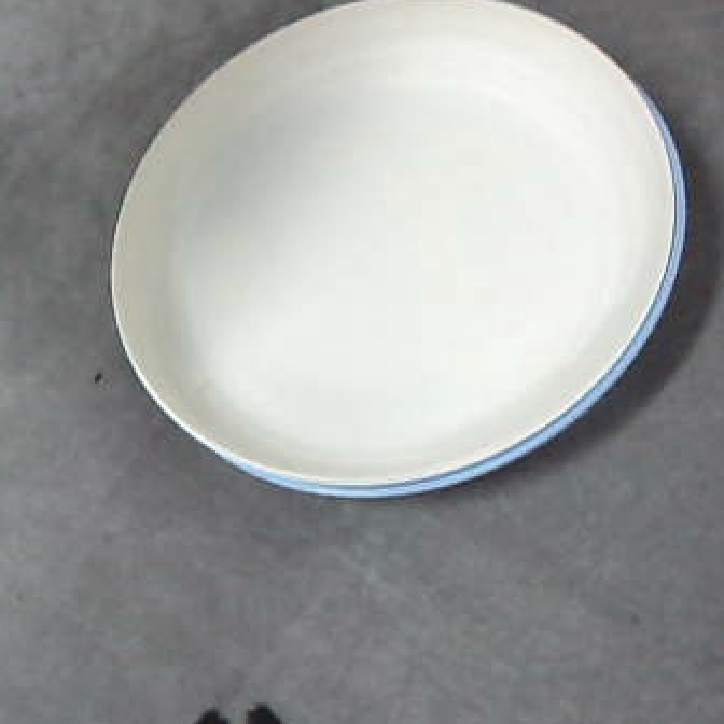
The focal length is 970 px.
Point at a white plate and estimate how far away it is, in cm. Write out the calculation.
Position in the image: (399, 233)
Endpoints: (199, 441), (594, 46)
Size in pixels = √((594 - 199)² + (441 - 46)²) = 559 px
True size ≈ 19.9 cm
Depth = focal length × true size / size in pixels = 970 × 19.9 / 559 = 34.5 cm
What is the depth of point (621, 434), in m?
0.328
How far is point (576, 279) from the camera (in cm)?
34.4
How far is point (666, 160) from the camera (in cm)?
32.4
